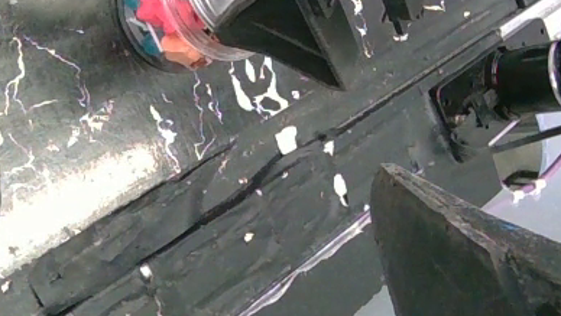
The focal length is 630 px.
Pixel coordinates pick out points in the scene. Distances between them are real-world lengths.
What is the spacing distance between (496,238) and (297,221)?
0.347 m

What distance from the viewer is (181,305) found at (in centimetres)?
38.3

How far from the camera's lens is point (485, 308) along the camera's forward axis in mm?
100

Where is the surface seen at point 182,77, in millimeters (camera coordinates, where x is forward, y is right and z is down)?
(388, -62, -51)

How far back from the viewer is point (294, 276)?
0.437 meters

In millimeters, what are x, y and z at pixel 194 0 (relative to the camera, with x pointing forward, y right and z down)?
(310, -44, -80)

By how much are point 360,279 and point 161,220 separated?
17.0cm

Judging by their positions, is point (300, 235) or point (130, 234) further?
point (300, 235)

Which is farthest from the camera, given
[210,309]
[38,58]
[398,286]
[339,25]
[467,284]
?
[210,309]

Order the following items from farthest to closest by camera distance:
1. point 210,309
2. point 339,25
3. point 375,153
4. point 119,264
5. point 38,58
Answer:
point 375,153 > point 210,309 > point 119,264 > point 38,58 > point 339,25

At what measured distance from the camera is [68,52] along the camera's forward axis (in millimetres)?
338

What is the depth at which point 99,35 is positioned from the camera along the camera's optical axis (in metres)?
0.351

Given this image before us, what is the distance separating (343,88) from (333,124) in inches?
7.95

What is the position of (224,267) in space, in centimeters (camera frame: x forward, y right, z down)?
(40.6, -3.7, 6.9)

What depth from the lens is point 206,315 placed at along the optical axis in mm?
393

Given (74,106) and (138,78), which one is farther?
(138,78)

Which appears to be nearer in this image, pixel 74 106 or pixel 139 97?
pixel 74 106

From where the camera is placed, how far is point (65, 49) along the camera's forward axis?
0.337 meters

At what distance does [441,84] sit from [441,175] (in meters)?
0.078

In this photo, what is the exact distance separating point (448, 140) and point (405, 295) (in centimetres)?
44.6

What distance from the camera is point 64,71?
0.336 meters

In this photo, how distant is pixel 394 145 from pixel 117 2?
0.258 meters

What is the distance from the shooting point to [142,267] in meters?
0.369
